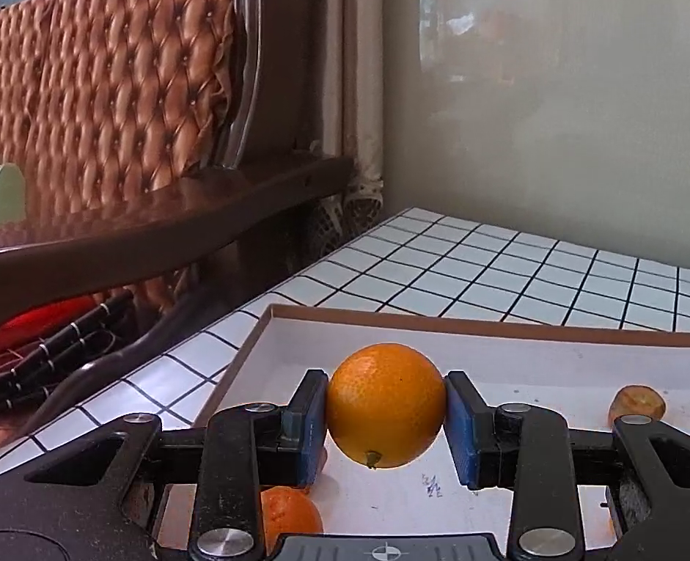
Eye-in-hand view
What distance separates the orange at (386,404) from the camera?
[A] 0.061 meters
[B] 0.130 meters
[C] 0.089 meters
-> B
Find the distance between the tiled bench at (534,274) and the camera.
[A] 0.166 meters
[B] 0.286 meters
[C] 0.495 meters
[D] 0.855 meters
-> C
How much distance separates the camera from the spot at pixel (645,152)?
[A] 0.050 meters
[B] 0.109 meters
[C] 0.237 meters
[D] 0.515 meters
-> D
